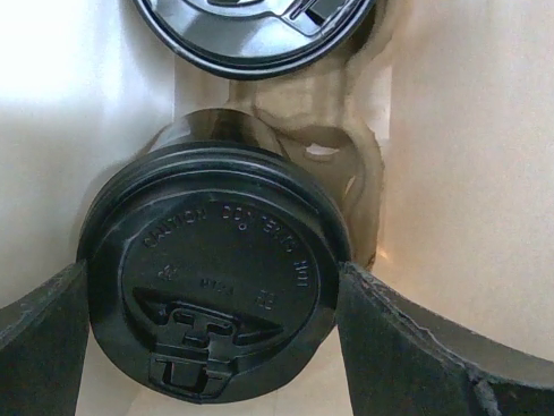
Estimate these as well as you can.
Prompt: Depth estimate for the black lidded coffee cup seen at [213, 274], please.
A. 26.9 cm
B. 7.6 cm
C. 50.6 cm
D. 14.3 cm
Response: D

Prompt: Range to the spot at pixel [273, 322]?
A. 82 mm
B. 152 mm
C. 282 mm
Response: B

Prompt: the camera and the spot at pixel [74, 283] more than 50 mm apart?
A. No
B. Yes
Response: B

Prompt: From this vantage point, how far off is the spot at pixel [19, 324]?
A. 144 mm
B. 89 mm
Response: B

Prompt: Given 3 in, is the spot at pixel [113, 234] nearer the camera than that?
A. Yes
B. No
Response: B

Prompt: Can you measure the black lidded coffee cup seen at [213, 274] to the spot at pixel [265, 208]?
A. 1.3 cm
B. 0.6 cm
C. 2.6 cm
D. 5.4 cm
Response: C

